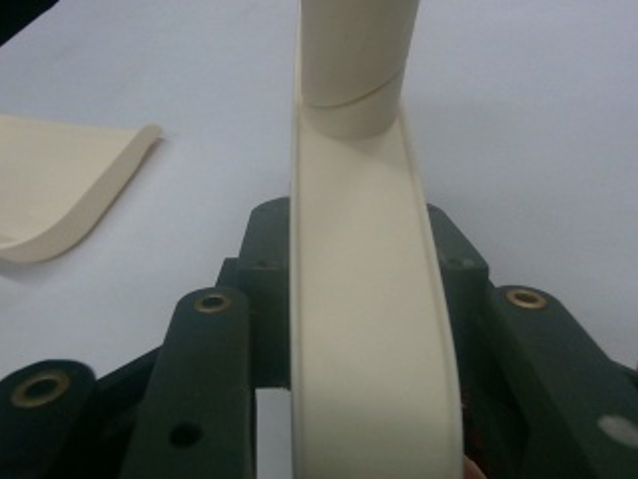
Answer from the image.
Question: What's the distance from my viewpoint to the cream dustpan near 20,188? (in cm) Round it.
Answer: 26cm from the camera.

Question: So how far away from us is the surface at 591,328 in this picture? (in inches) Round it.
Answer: The camera is 6in from the surface at 591,328.

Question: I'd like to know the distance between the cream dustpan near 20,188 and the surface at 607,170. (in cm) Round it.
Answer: It's about 31cm.

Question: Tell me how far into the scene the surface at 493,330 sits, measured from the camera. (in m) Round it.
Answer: That's 0.07m.

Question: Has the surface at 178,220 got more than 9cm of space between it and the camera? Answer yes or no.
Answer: yes

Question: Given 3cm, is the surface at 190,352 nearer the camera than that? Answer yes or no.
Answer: no

